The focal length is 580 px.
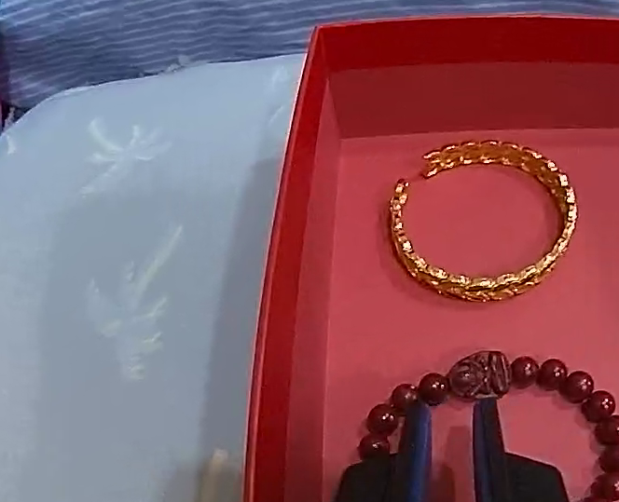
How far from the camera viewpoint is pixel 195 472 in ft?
0.489

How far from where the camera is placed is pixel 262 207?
19.8cm

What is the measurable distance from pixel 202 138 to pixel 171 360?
9.5 centimetres

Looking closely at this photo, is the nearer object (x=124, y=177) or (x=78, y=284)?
(x=78, y=284)

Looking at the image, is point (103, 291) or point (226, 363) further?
point (103, 291)

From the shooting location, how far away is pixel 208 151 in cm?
22.0

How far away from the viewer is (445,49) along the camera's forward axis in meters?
0.170

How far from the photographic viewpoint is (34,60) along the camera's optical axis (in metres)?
0.312

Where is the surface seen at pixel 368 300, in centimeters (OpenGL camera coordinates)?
(1.7, -1.4, -16.6)

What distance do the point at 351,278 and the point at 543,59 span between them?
0.094 m

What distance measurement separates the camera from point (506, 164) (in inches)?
7.19

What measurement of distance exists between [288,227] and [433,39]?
0.081 meters

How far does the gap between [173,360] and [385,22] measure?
12.1cm

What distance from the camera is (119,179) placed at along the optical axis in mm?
223

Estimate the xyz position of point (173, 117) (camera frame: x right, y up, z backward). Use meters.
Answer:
(-0.060, 0.056, -0.238)

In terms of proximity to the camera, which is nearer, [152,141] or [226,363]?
[226,363]

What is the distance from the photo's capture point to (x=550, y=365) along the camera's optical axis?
13.8 centimetres
